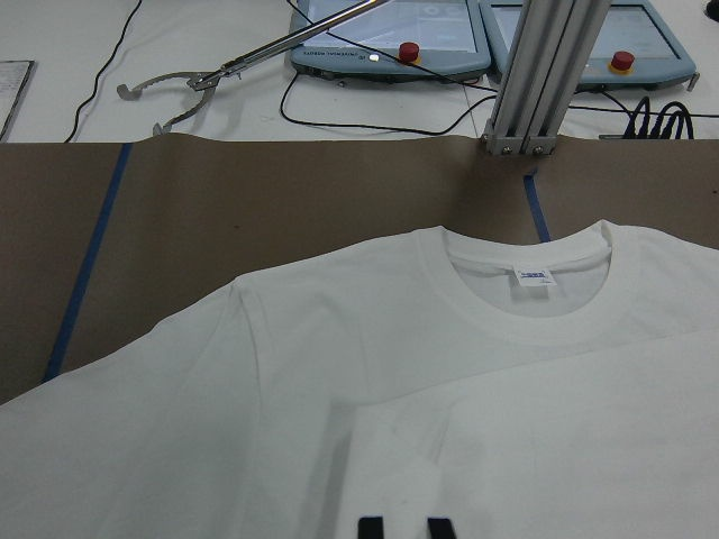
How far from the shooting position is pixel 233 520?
0.322 metres

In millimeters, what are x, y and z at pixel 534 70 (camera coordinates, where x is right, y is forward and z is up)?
(152, 454, 173)

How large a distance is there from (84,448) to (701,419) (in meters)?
0.429

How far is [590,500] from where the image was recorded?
334 mm

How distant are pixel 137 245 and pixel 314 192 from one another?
164 millimetres

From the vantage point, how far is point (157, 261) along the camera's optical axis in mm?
442

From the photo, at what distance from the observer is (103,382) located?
37.5cm

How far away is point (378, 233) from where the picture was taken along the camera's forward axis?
46.7 cm

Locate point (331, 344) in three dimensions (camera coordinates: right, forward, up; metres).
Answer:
(-0.022, 0.398, -0.059)

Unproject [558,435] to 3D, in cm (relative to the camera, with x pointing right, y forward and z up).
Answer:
(13.7, 36.0, -11.6)

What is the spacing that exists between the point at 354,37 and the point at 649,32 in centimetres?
47.4

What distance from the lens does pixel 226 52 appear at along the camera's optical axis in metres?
0.818

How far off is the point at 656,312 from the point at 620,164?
18.0 cm

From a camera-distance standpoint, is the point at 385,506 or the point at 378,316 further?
the point at 378,316

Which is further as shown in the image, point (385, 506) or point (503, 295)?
point (503, 295)

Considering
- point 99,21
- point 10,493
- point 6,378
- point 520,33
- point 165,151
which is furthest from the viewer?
point 99,21

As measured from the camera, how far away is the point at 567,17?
41.8cm

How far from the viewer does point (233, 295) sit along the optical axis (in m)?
0.422

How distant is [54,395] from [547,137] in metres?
0.480

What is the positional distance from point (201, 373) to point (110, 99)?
0.534 meters

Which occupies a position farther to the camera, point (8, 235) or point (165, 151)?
point (165, 151)

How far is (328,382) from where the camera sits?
379 mm

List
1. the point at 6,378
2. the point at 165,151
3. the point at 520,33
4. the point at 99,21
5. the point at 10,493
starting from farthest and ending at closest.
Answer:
the point at 99,21 → the point at 165,151 → the point at 520,33 → the point at 6,378 → the point at 10,493
